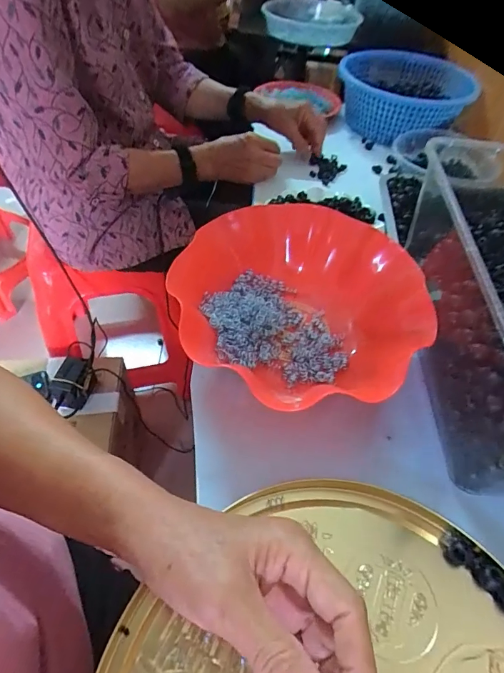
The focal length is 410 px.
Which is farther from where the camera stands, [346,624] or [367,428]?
[367,428]

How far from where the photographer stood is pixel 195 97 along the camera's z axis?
75.7 cm

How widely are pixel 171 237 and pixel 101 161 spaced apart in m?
0.174

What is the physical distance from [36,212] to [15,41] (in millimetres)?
278

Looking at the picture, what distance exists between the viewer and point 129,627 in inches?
10.35

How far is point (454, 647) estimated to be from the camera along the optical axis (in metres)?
0.265

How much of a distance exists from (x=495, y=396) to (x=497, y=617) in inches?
5.97

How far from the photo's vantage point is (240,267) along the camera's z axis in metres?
0.459

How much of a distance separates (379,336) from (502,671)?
0.244 metres

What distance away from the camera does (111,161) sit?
62.1cm

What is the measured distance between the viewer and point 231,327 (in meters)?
0.375

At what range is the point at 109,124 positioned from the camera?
2.110ft

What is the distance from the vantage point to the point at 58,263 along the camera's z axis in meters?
0.787

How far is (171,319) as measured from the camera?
84.0 centimetres

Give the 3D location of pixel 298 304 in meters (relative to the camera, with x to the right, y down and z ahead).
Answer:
(0.049, -0.033, 0.427)

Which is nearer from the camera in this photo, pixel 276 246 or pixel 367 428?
pixel 367 428

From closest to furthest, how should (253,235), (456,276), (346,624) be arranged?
(346,624), (456,276), (253,235)

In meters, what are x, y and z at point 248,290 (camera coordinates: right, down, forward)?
(-0.003, -0.046, 0.411)

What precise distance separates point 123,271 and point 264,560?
0.689 meters

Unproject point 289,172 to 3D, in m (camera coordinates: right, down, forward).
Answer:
(0.065, -0.286, 0.715)

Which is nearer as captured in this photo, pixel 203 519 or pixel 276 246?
pixel 203 519

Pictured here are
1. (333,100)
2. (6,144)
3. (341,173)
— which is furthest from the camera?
(333,100)

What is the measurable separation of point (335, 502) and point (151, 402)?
926mm
